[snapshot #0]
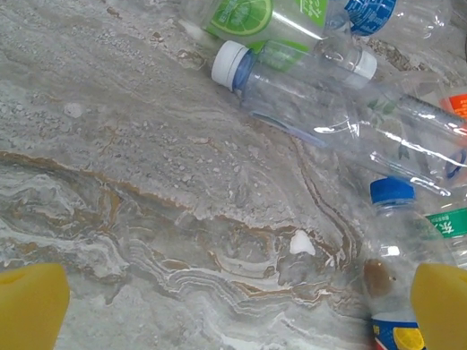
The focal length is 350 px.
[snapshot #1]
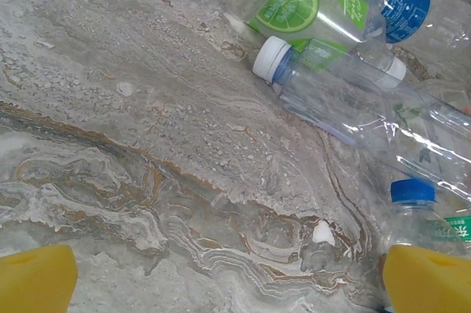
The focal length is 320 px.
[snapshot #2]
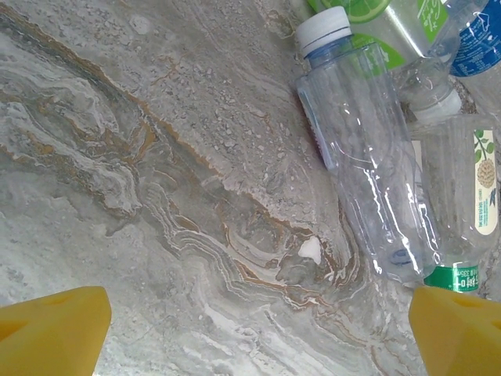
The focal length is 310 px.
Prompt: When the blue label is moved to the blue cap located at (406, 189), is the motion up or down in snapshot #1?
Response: Down.

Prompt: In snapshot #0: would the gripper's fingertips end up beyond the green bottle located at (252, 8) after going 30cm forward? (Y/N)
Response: Y.

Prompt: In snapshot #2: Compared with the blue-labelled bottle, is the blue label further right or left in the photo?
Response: Right.

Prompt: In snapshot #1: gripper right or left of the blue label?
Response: Left.

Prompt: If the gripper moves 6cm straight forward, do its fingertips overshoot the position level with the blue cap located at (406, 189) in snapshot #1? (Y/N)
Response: N.

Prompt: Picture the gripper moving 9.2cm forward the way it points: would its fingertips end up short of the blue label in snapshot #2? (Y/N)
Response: Y.

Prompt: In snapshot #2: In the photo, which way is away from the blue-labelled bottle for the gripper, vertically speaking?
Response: Down.

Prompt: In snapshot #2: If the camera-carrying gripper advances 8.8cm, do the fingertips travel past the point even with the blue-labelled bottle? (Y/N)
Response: N.

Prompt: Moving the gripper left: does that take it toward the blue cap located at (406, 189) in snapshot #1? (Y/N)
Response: N.

